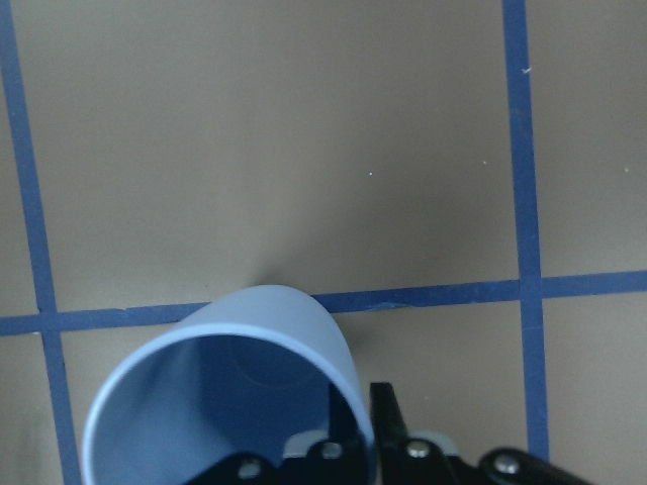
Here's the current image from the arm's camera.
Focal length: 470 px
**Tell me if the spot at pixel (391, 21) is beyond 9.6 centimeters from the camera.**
Yes

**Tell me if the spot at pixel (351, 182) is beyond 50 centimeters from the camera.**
No

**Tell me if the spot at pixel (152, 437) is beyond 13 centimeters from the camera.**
Yes

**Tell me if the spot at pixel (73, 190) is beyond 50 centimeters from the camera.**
No

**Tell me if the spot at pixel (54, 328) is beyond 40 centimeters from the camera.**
No

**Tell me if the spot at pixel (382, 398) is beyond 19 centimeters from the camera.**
No

